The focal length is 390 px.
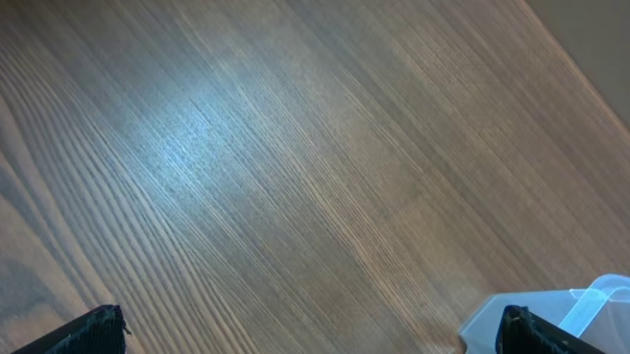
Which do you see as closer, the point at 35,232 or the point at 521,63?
the point at 35,232

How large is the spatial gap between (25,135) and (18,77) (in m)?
0.056

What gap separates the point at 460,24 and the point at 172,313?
0.439 meters

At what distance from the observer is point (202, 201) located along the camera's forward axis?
35.8 cm

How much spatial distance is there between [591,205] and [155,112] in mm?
481

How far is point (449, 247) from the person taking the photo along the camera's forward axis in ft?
1.297

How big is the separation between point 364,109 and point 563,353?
0.357 m

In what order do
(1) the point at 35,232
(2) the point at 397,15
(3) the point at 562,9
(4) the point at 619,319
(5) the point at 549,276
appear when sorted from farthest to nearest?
(3) the point at 562,9
(2) the point at 397,15
(5) the point at 549,276
(1) the point at 35,232
(4) the point at 619,319

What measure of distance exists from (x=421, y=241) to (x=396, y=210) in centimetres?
4.0

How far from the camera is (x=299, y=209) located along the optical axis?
1.228 feet

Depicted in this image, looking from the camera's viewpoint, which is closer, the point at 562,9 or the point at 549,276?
the point at 549,276

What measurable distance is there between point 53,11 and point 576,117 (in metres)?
0.578

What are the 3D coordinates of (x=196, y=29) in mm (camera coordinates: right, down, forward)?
(-120, -149, 397)

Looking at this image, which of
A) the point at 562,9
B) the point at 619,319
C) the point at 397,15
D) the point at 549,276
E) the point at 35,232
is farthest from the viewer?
the point at 562,9

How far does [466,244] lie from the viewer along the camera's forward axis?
15.73 inches

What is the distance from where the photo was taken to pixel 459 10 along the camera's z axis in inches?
18.43

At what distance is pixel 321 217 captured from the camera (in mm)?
377

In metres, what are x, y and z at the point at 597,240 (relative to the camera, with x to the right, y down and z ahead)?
(0.317, 0.072, 0.432)

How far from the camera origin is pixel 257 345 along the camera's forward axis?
0.339 meters

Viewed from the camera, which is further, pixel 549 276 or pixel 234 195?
pixel 549 276

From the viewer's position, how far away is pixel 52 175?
0.339 meters

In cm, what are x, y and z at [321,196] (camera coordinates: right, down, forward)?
(0.6, 1.9, 38.1)

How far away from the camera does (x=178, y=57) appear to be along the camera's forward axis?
386 mm
